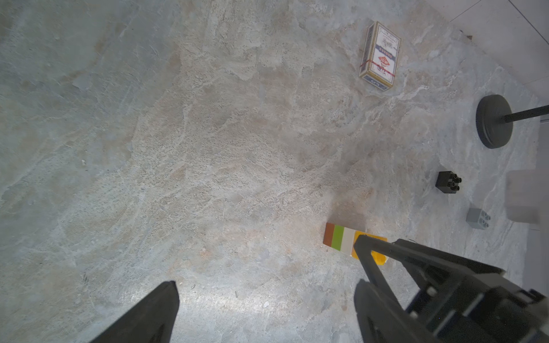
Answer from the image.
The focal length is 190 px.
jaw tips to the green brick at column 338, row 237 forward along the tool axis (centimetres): 14.0
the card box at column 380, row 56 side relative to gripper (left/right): right
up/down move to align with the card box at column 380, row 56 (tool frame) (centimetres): up: 11.5
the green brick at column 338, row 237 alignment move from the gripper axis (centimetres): right: 9.9, down: 9.8
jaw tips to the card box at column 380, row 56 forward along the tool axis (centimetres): 29.5
